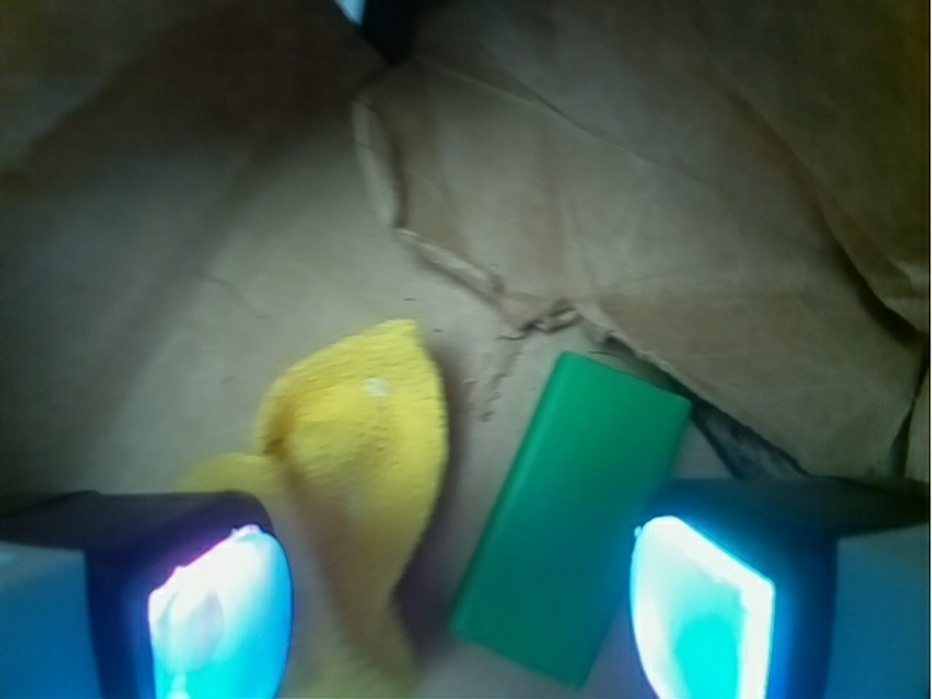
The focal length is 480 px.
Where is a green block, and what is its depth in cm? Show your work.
Position in the image: (545, 583)
Endpoints: (513, 658), (633, 377)
Size in pixels = √((633 - 513)² + (658 - 377)²) = 306 px
Actual size ≈ 6.1 cm
Depth = focal length × actual size / size in pixels = 480 × 6.1 / 306 = 9.6 cm
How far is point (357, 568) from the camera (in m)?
0.091
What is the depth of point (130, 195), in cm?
11.3
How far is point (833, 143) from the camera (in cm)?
8.3
